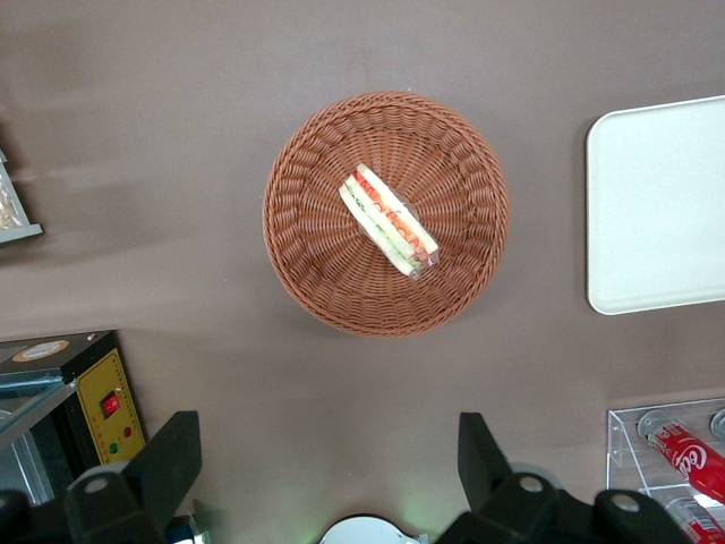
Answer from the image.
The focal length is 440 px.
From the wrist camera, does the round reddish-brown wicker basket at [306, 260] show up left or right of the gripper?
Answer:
I'd say left.
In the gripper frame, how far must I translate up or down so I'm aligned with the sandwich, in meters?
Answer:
0.060 metres up in the wrist view.
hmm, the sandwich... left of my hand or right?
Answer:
That's right.
